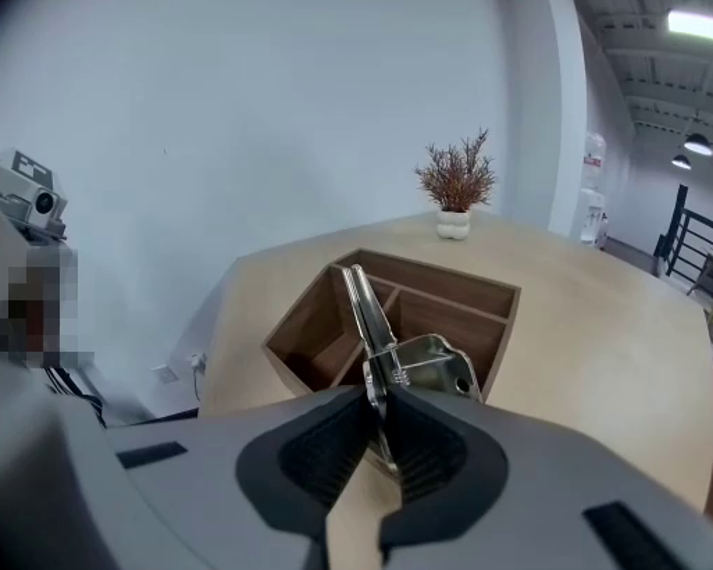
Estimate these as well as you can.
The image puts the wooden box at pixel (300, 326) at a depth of 0.232 m.
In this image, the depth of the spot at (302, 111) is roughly 0.537 m.
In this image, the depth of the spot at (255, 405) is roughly 0.222 m.
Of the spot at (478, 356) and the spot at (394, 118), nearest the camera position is the spot at (478, 356).
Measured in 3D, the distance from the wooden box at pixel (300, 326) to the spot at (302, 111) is 0.664 m.
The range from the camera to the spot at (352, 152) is 0.650 m.
